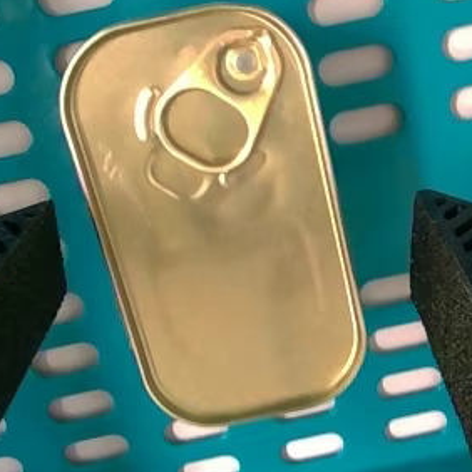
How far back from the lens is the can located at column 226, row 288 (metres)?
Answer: 0.159 m
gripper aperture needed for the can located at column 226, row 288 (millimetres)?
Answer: 57 mm
